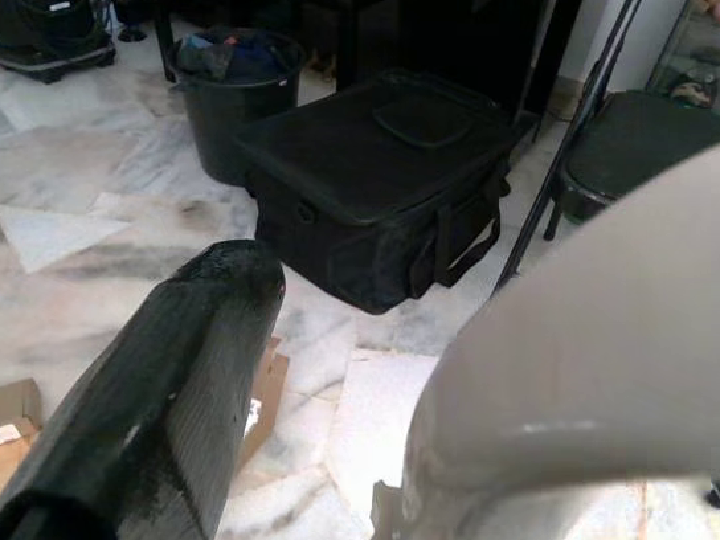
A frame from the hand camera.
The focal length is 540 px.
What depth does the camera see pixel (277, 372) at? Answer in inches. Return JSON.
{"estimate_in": 31.4}
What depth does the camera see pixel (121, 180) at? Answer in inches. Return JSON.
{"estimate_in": 46.7}
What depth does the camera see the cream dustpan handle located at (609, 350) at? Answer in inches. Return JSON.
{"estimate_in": 2.3}
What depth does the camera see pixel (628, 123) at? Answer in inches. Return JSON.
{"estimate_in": 30.1}
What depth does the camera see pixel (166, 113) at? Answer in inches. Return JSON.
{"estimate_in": 54.5}
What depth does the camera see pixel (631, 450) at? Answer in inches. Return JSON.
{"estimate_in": 2.2}
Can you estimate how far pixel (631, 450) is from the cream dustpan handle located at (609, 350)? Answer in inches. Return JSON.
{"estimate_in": 0.4}
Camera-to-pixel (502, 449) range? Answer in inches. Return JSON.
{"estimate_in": 2.7}
